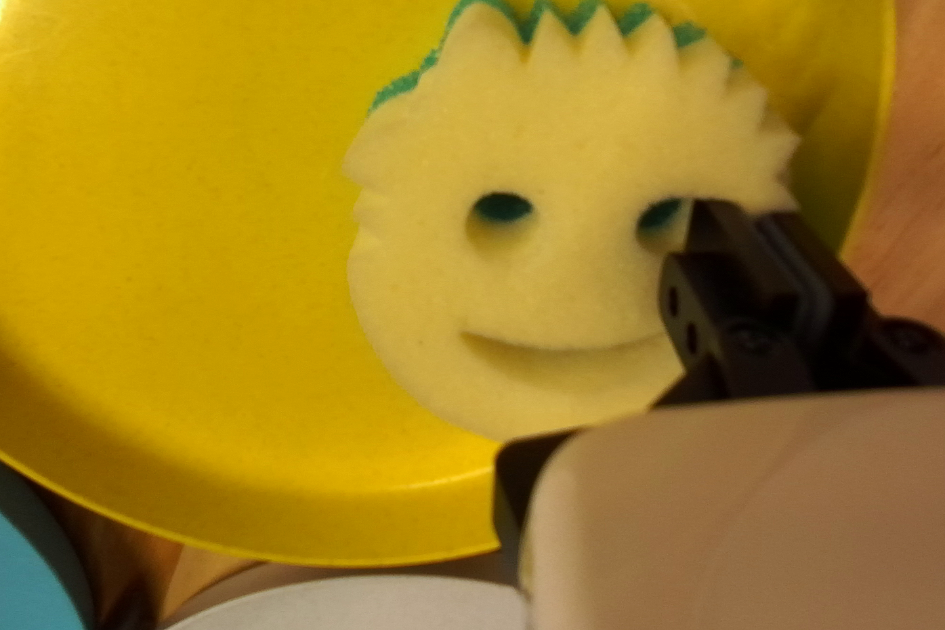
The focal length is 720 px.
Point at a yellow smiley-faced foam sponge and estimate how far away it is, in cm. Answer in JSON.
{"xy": [541, 148], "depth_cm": 14.2}
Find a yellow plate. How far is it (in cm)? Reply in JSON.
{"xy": [98, 70], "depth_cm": 17.2}
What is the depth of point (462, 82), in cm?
13.7
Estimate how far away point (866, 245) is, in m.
0.198
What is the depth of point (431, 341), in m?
0.159
